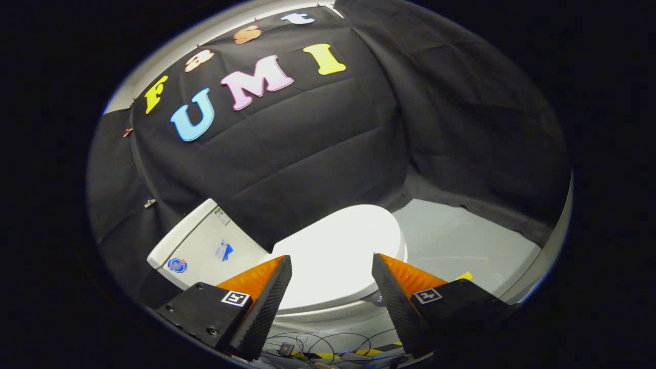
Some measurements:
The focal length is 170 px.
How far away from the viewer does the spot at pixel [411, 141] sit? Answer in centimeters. That's 84.9 cm.
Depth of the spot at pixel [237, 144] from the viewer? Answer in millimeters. Looks like 707 mm.
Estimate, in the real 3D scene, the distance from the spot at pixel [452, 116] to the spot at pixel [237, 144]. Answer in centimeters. 103.5 cm
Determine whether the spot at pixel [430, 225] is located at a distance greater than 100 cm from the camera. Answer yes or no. No
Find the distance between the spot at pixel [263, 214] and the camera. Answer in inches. 33.6 in or so.
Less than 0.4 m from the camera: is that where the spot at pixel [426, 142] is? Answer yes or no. No
